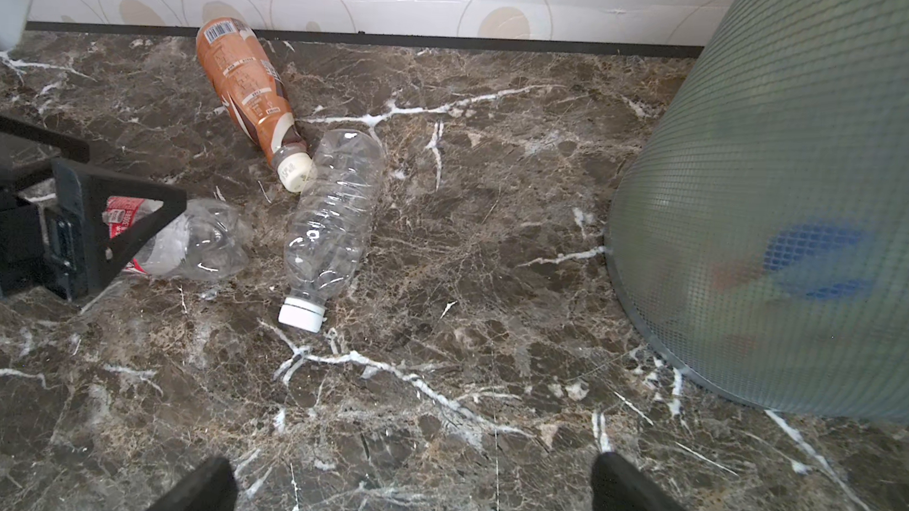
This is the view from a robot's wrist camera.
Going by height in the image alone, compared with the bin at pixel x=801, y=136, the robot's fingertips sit lower.
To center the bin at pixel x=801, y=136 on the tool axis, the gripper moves 5.7in to the right and 2.6in up.
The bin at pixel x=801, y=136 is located 6.9in from the end effector's fingertips.
